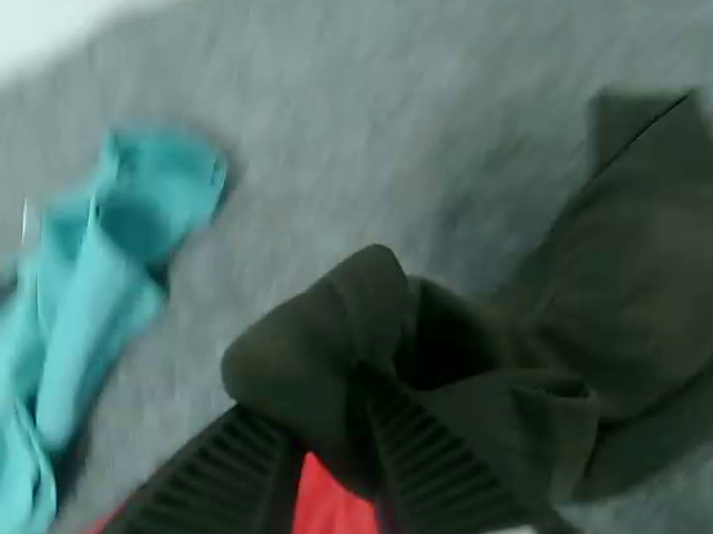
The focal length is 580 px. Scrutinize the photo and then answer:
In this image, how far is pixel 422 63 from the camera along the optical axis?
1.042 ft

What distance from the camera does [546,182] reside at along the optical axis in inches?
11.48

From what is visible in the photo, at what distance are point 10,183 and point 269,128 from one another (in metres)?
0.17

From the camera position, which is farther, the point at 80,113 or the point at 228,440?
the point at 80,113

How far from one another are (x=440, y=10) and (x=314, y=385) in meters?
0.27

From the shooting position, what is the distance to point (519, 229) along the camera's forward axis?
0.955 feet

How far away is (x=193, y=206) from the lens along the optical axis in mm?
320

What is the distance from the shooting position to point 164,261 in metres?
0.33

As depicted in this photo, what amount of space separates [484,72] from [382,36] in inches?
2.42

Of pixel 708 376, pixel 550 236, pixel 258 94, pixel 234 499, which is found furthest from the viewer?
pixel 258 94

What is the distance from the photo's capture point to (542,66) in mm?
302

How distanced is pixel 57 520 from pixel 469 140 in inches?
11.90

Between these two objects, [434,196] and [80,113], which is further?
[80,113]

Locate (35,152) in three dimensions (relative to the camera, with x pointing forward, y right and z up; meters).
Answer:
(0.364, -0.197, 0.070)

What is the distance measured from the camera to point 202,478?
93mm

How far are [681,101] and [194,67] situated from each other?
265 mm

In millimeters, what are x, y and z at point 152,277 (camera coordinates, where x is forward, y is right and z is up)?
(318, -111, -6)

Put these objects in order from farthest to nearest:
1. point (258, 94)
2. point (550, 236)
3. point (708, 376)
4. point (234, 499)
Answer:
point (258, 94) > point (550, 236) > point (708, 376) > point (234, 499)

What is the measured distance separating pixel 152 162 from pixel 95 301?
81mm

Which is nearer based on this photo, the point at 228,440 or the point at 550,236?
the point at 228,440

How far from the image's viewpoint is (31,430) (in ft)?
0.97

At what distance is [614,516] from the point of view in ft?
0.86

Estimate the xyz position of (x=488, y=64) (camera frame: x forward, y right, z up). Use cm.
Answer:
(30.9, 7.0, 10.7)
